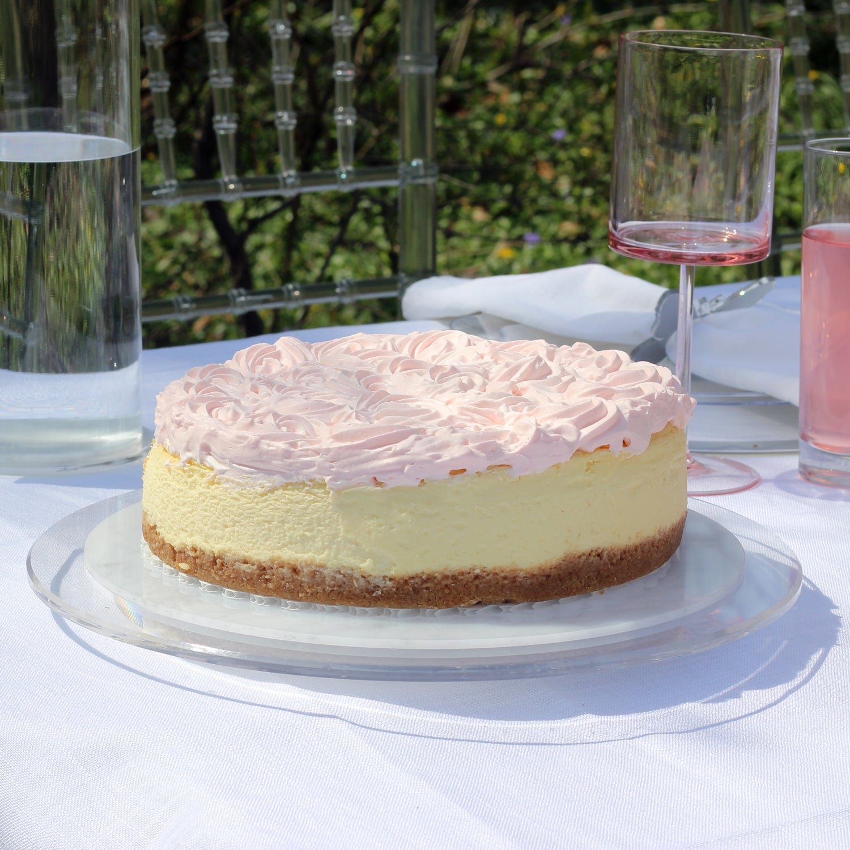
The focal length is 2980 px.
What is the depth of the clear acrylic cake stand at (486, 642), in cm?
127.6
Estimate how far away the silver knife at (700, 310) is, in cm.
163.0
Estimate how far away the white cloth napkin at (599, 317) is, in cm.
166.6
